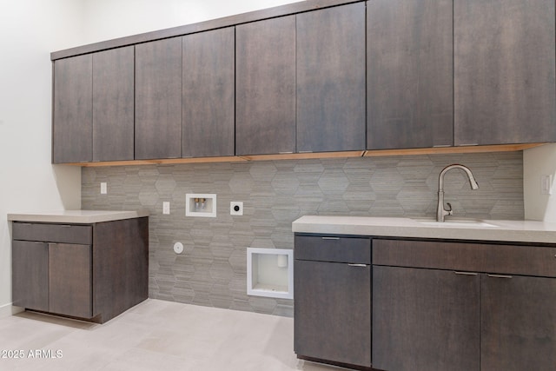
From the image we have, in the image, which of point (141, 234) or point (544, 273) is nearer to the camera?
point (544, 273)

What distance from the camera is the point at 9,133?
2.27m

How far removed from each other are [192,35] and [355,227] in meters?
1.90

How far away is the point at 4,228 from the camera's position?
7.42ft

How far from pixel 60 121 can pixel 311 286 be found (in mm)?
2694

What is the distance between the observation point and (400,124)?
1728 millimetres

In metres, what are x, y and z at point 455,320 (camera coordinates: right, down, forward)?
(0.92, 0.70, 1.41)

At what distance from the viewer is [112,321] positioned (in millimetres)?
2174

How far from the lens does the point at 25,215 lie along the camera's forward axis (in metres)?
2.22

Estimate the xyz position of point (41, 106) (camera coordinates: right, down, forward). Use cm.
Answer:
(-217, -72, 249)

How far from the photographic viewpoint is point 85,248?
2053 millimetres

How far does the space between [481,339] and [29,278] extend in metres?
3.17

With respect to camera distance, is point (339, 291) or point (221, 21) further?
point (221, 21)

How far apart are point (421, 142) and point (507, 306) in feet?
3.17

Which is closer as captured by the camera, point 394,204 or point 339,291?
point 339,291

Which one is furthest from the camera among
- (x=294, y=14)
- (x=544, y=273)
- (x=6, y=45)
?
(x=6, y=45)

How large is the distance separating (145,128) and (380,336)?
225 cm

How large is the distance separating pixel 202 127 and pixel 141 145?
1.95ft

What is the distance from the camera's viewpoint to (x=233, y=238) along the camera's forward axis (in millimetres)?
2414

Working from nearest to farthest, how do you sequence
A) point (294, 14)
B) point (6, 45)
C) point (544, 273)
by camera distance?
point (544, 273) < point (294, 14) < point (6, 45)

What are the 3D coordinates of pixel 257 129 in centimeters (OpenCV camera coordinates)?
(-15, -41, 199)

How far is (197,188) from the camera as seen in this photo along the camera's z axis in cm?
250

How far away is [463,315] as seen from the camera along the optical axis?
1.40 meters
